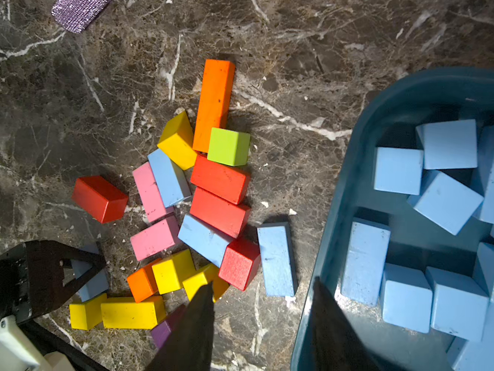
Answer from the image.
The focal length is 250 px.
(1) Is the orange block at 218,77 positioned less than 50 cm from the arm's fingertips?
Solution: yes
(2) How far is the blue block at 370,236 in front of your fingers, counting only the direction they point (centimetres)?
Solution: 9.2 cm
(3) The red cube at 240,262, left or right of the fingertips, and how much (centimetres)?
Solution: left 1.8 cm
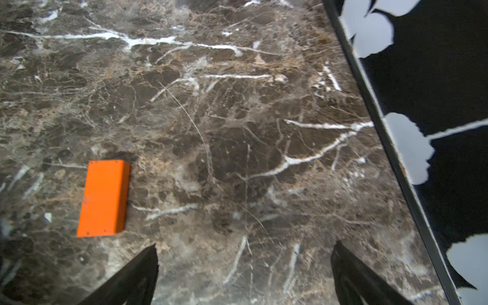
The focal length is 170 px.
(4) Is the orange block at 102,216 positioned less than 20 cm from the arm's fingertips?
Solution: yes
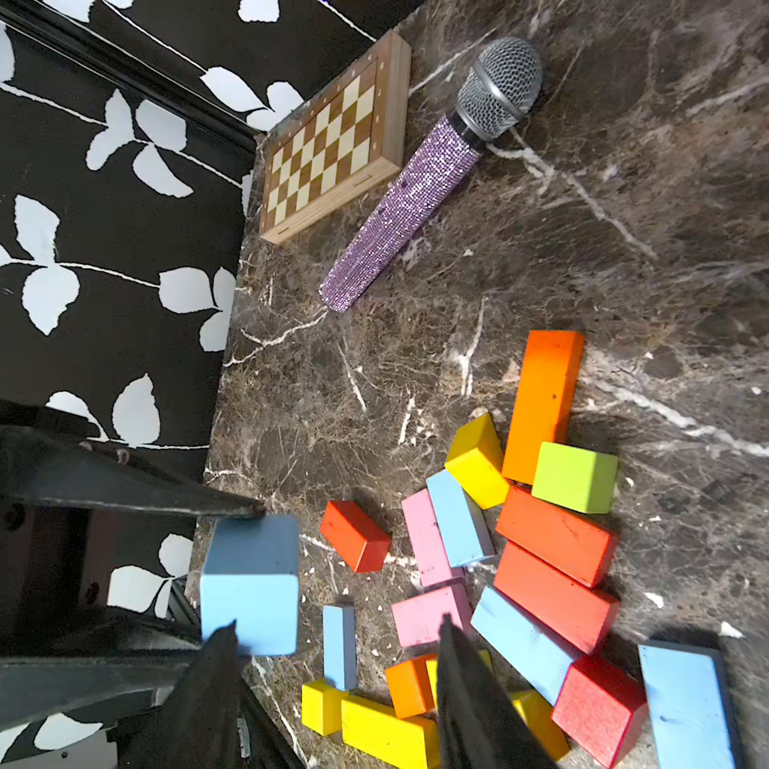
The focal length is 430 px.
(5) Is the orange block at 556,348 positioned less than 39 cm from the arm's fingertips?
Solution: yes
